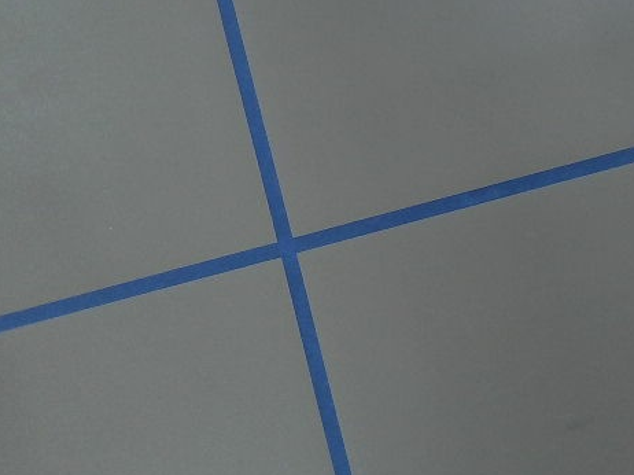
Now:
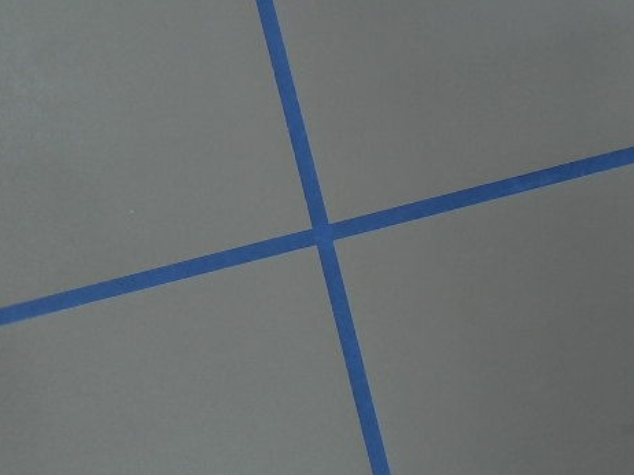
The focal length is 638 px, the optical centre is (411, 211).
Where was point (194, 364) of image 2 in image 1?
[168, 369]
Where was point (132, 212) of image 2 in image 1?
[111, 228]
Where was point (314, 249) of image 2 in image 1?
[280, 261]
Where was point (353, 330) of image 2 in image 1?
[316, 336]
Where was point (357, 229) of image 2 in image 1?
[319, 242]
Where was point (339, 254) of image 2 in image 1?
[302, 266]
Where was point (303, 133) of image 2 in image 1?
[269, 154]
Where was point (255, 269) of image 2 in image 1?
[225, 280]
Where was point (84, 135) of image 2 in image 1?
[66, 157]
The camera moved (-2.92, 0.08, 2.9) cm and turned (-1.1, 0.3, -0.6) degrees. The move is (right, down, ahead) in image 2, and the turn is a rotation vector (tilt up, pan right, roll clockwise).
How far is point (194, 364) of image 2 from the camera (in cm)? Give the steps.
In image 1: (168, 369)
Lens distortion: small
Without the rotation = (168, 369) rotated by (1.1, -0.3, 0.6) degrees = (164, 354)
Shift in x = 164 - 194 = -30 px
Pixels from centre = 164 - 411 = -247 px
Depth = (focal length · move right - pixels from centre · move ahead) / shift = (638 · (-2.92) - (-247) · 2.9) / (-30) = (-1862.96 - (-716.3)) / (-30) = -1146.66 / (-30) = 38.2 cm
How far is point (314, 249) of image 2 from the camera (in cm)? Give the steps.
In image 1: (280, 261)
Lens distortion: small
Without the rotation = (280, 261) rotated by (1.1, -0.3, 0.6) degrees = (276, 247)
Shift in x = 276 - 314 = -38 px
Pixels from centre = 276 - 411 = -135 px
Depth = (focal length · move right - pixels from centre · move ahead) / shift = (638 · (-2.92) - (-135) · 2.9) / (-38) = (-1862.96 - (-391.5)) / (-38) = -1471.46 / (-38) = 38.7 cm
